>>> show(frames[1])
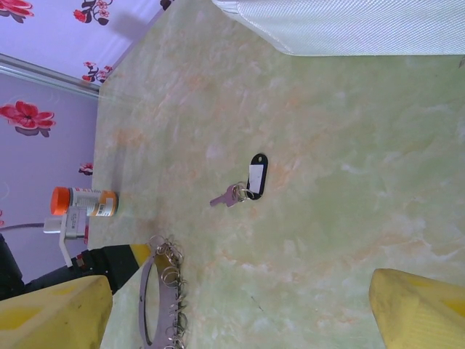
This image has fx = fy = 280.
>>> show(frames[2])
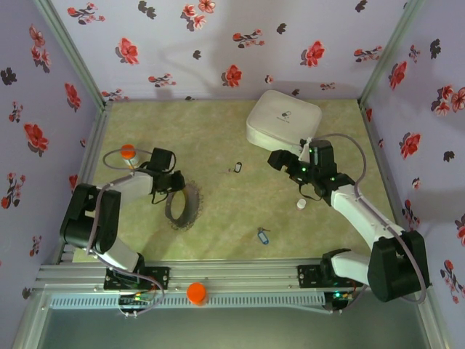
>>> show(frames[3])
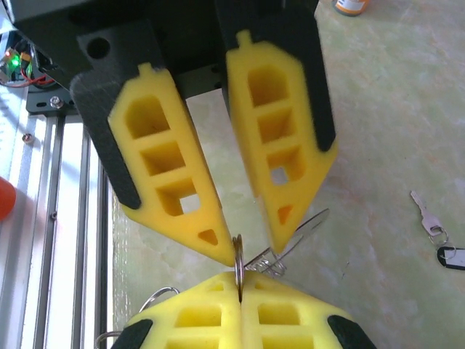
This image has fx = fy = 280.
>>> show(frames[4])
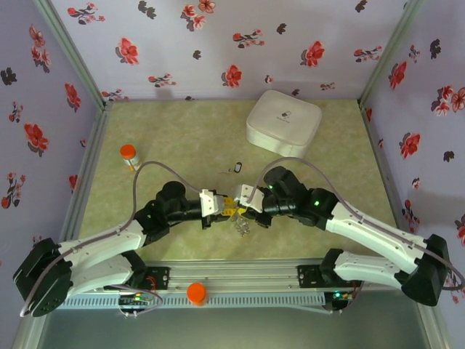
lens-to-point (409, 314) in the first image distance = 0.074 m
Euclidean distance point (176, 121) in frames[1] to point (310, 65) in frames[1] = 0.235 m
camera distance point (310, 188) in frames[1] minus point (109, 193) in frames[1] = -0.311 m
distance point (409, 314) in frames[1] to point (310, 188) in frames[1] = 0.181 m
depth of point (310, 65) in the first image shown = 0.268 m
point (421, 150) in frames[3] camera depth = 0.347 m
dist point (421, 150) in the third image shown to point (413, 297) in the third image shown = 0.176 m
